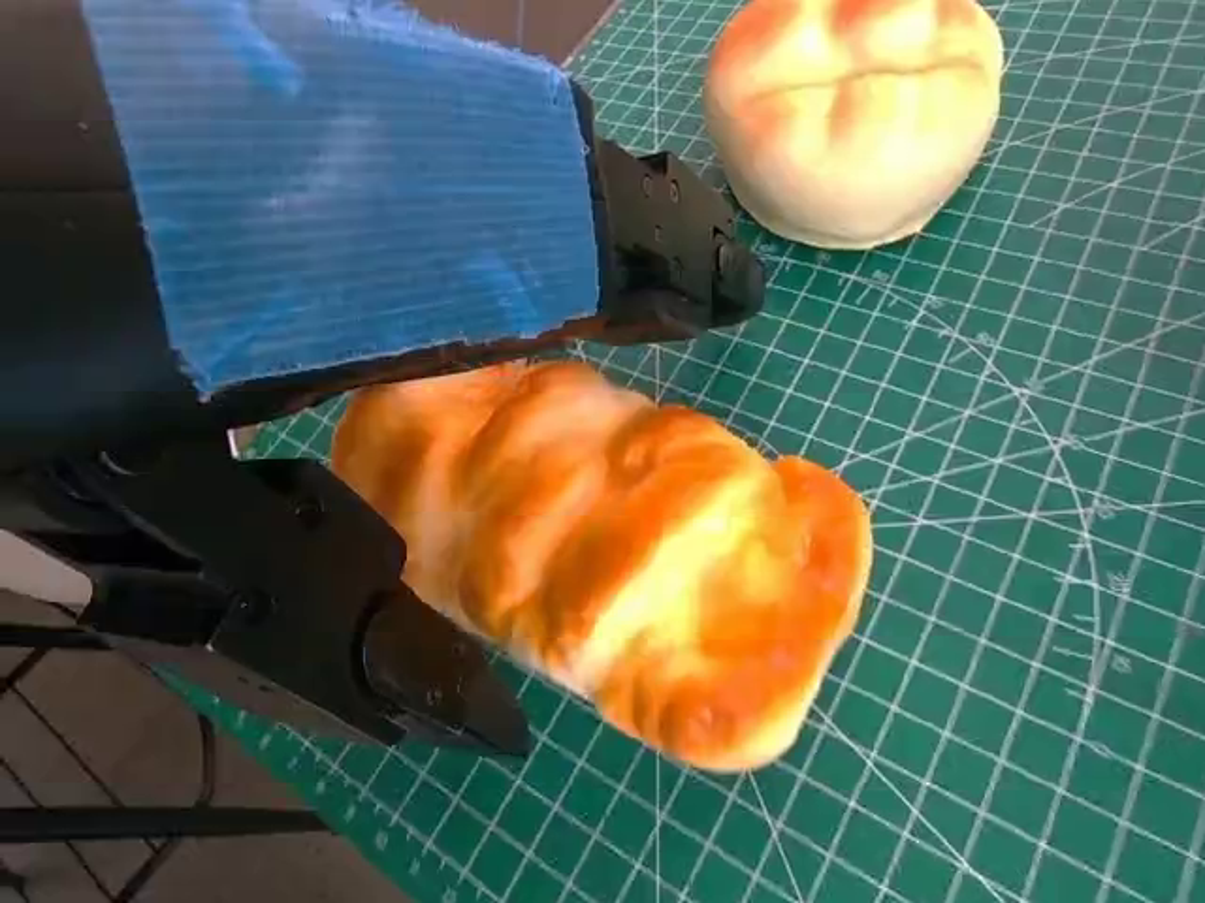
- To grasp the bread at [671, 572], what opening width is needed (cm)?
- It measures about 5.5cm.
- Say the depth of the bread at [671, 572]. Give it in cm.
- 12.4cm from the camera.
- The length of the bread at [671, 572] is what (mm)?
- I'd put the bread at [671, 572] at 109mm.
